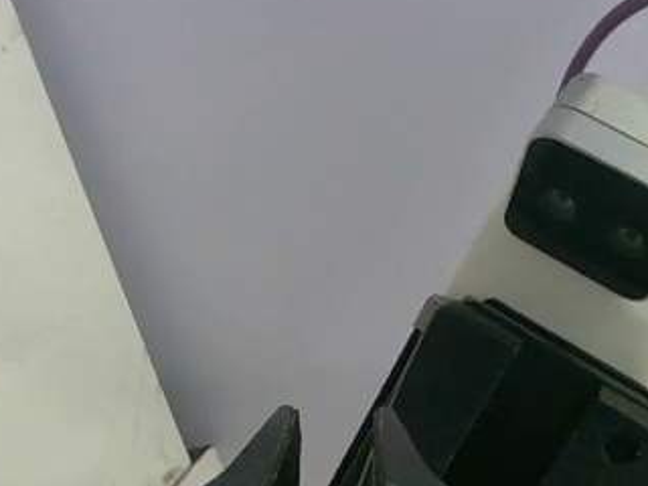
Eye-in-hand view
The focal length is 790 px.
Prompt: Say the depth of the point at (274, 329). Give it in cm.
Response: Estimated at 82.5 cm.

Prompt: Say the depth of the point at (646, 276). Give it in cm.
Response: Estimated at 18.0 cm.

Prompt: Say the depth of the point at (296, 53). Give it in cm.
Response: Estimated at 79.8 cm.

Prompt: Say the depth of the point at (537, 312). Give it in cm.
Response: Estimated at 19.7 cm.

Prompt: Say the depth of the point at (1, 387). Give it in cm.
Response: Estimated at 56.3 cm.

Prompt: Say the depth of the point at (310, 458). Give it in cm.
Response: Estimated at 82.8 cm.

